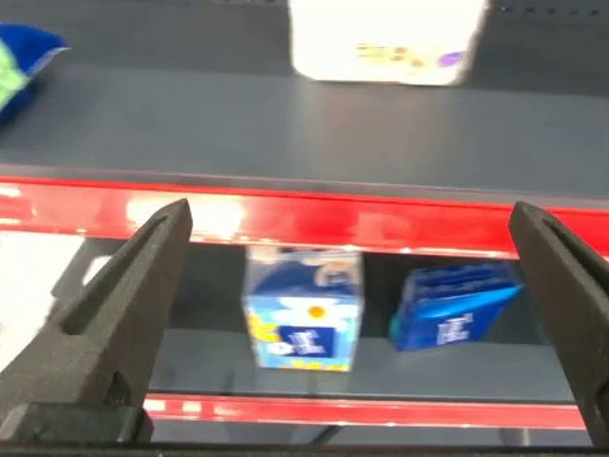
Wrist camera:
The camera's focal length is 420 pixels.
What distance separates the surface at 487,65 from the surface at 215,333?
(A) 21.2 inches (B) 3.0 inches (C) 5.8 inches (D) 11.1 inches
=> A
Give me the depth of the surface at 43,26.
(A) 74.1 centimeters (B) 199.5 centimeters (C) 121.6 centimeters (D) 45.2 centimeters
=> D
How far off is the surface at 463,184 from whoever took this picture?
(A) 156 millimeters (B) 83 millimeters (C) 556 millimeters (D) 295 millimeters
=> D
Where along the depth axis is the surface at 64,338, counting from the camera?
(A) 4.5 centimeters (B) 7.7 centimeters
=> B
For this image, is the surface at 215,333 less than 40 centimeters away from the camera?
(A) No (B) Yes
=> A
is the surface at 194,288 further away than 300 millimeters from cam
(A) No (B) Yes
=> B
